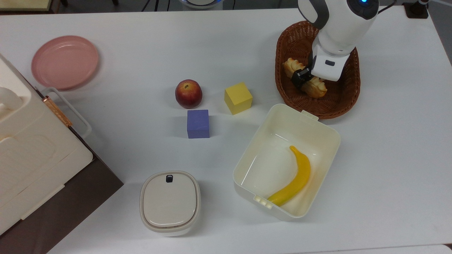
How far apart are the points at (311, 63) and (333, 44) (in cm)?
11.7
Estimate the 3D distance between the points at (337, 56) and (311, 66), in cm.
9.6
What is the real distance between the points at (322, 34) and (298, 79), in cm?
15.8
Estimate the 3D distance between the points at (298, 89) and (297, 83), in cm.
6.8
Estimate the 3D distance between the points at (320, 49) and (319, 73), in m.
0.056
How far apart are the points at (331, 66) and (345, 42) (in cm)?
7.2
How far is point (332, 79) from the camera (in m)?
0.727
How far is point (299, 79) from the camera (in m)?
0.829
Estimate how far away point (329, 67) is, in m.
0.720
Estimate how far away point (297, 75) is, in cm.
82.8
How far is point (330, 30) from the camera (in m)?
0.662
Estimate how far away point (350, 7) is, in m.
0.597
